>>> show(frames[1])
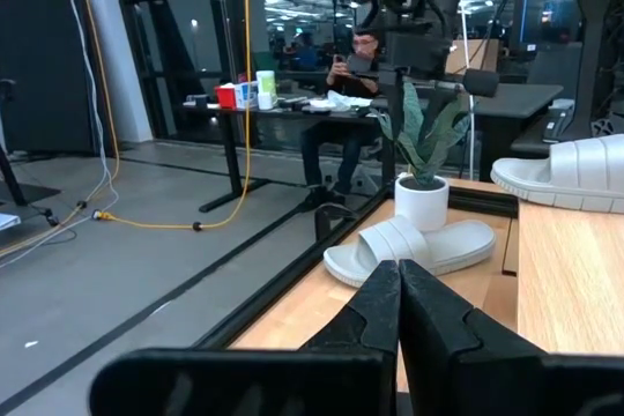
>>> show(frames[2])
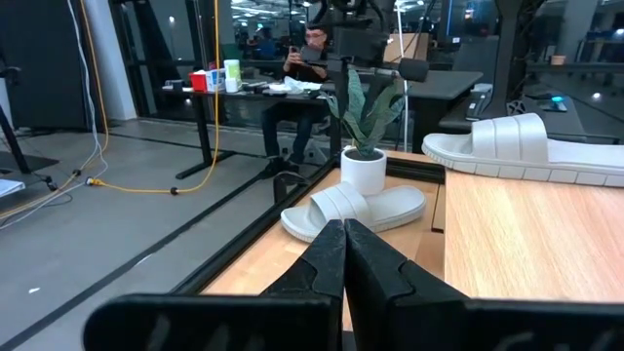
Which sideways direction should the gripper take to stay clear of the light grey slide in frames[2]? left
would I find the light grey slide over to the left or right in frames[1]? right
